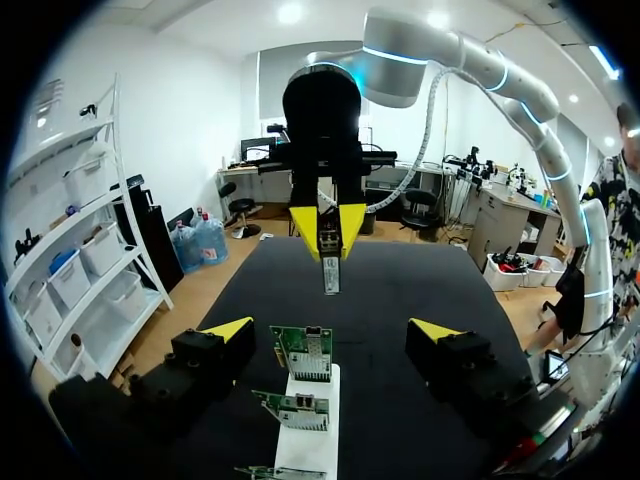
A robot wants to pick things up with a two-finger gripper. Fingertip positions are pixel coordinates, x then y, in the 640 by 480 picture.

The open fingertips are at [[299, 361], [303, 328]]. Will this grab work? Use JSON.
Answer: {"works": true}

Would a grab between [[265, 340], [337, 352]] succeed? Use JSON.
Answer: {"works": true}

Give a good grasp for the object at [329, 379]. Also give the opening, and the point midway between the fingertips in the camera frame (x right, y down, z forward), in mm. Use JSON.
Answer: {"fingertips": [[268, 340], [337, 347]], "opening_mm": 78, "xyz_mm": [-31, 110, 212]}

